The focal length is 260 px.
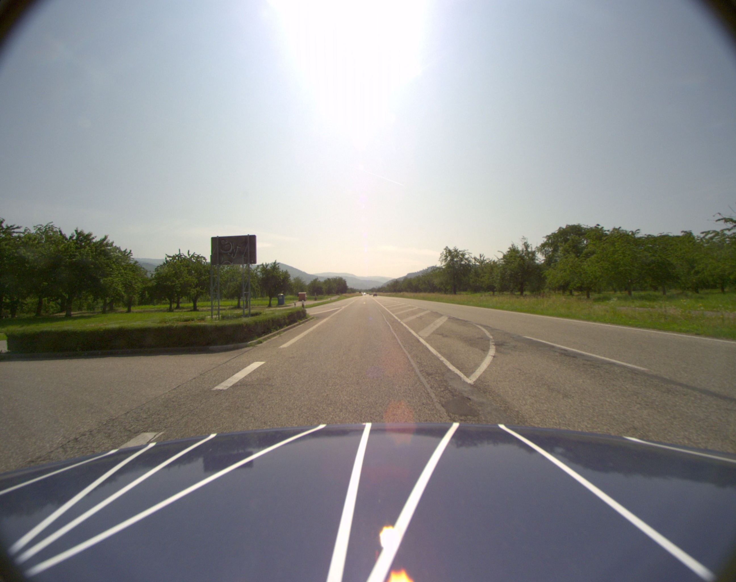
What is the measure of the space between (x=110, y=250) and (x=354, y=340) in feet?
97.3

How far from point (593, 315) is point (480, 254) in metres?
48.6

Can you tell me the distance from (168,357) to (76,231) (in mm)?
28282

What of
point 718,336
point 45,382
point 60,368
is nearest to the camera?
point 45,382

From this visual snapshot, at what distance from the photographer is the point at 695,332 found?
7.70 metres

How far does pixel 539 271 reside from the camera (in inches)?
1181

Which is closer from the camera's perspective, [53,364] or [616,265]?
[53,364]

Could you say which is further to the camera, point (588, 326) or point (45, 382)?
point (588, 326)

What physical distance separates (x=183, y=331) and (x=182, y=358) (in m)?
0.79

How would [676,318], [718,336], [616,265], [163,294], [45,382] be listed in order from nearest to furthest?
[45,382] < [718,336] < [676,318] < [616,265] < [163,294]

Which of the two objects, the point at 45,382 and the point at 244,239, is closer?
the point at 45,382

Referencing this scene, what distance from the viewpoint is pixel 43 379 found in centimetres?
570

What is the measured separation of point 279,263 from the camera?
4652 centimetres

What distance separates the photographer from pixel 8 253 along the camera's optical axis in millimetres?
22771

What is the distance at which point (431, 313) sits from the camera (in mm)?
18597

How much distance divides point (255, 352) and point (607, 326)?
502 inches

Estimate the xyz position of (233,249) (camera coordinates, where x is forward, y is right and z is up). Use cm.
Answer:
(1356, -715, 230)

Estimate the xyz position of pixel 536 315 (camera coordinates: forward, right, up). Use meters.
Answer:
(14.33, 9.25, -1.20)

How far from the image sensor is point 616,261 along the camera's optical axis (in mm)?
21506

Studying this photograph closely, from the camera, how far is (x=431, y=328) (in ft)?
37.4

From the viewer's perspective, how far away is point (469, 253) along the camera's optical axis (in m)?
53.0

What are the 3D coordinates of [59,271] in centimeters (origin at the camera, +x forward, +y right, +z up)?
(2348, -2818, 201)

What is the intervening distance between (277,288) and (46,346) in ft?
127
